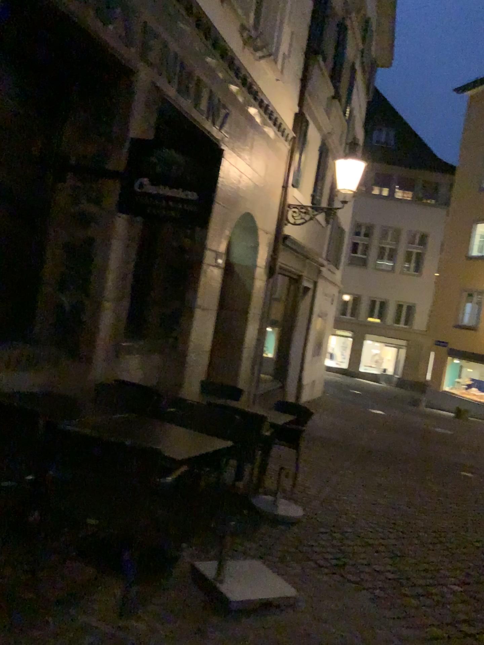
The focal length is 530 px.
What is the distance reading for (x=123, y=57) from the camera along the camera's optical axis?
4074mm

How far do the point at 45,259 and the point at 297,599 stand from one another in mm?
3175

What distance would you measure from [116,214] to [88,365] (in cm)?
128

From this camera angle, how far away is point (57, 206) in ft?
14.5

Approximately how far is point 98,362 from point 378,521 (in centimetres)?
269

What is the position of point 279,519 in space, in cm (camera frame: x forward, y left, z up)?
(415, -30, -158)

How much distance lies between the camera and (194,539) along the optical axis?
344cm

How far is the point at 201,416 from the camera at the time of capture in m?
4.20

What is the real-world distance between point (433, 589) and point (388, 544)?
69 centimetres

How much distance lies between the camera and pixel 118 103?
4344 mm

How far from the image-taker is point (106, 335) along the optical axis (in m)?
4.49

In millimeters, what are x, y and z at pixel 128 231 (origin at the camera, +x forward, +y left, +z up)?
(4660, 982, 730)

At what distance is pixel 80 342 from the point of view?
4453mm

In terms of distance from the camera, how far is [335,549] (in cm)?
370

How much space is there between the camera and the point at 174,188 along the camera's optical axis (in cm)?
405

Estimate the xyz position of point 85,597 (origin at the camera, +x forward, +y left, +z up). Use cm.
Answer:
(246, 72, -130)
